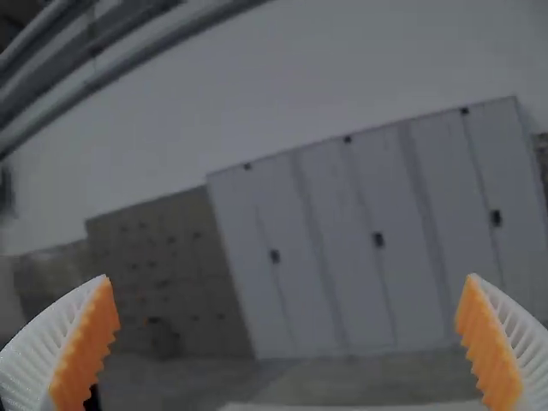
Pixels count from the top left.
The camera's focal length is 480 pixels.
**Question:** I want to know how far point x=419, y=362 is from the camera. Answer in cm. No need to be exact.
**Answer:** 335 cm.

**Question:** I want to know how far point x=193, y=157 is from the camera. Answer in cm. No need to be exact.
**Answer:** 521 cm.

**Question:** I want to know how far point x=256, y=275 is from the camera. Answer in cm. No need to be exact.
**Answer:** 435 cm.

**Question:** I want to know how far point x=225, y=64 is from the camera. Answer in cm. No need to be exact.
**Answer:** 488 cm.

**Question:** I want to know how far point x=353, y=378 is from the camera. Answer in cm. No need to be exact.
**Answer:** 340 cm.

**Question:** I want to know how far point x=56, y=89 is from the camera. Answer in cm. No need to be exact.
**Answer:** 660 cm.

